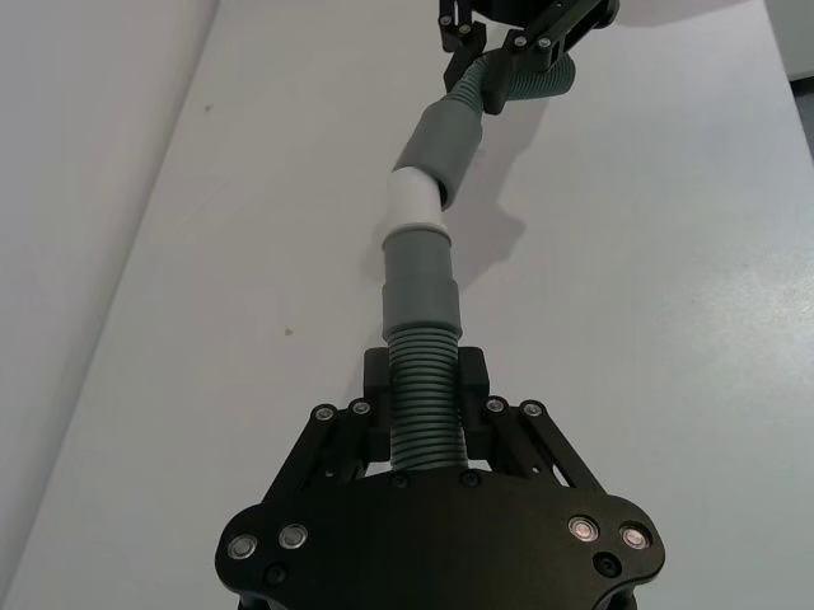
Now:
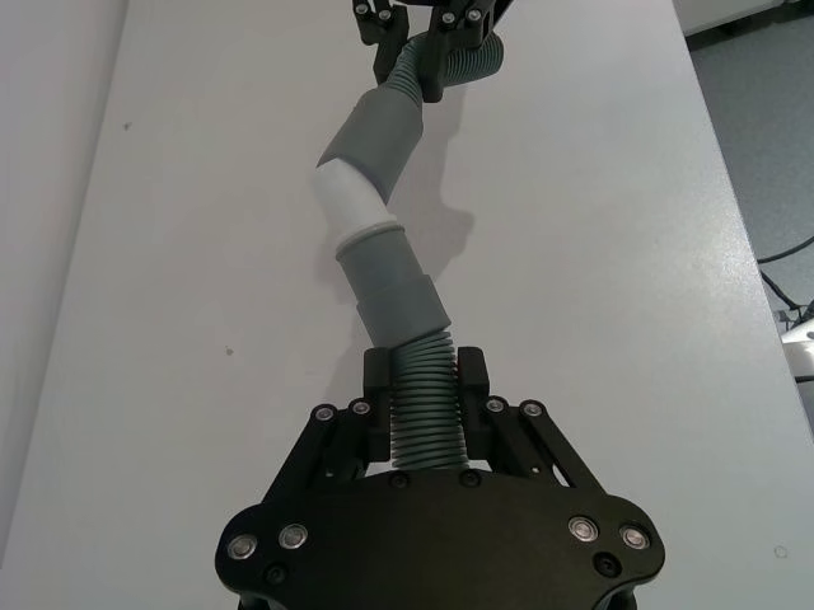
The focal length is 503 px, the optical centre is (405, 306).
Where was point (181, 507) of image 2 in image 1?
[229, 477]
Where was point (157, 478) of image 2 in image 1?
[208, 445]
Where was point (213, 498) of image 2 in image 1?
[263, 471]
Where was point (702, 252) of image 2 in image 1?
[794, 280]
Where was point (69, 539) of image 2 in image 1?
[114, 494]
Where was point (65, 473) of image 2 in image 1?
[117, 429]
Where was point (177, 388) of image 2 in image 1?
[236, 359]
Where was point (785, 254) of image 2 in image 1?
out of view
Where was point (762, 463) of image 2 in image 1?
out of view
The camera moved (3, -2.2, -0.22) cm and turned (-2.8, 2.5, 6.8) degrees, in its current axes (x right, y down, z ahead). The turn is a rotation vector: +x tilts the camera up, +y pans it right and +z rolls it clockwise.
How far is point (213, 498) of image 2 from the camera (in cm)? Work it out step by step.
In image 1: (263, 471)
Lens distortion: small
Corrected for the turn = (263, 471) rotated by (2.8, -2.5, -6.8) degrees = (261, 463)
Disparity in x = 261 - 213 = 48 px
Pixels from centre = 261 - 405 = -144 px
Depth = (focal length · move right - pixels from centre · move ahead) / disparity = (503 · 3 - (-144) · (-0.22)) / 48 = (1509 - 31.68) / 48 = 1477.32 / 48 = 30.8 cm
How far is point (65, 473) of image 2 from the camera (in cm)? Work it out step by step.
In image 1: (117, 429)
Lens distortion: small
Corrected for the turn = (117, 429) rotated by (2.8, -2.5, -6.8) degrees = (107, 441)
Disparity in x = 107 - 65 = 42 px
Pixels from centre = 107 - 405 = -298 px
Depth = (focal length · move right - pixels from centre · move ahead) / disparity = (503 · 3 - (-298) · (-0.22)) / 42 = (1509 - 65.56) / 42 = 1443.44 / 42 = 34.4 cm
